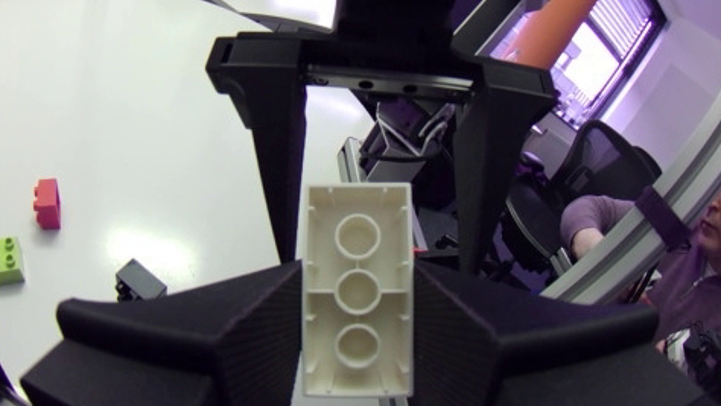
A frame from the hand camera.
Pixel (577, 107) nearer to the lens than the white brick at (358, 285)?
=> no
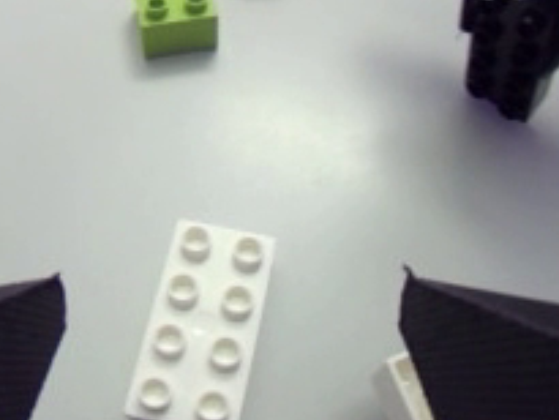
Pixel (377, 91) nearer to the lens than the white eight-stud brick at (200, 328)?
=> no
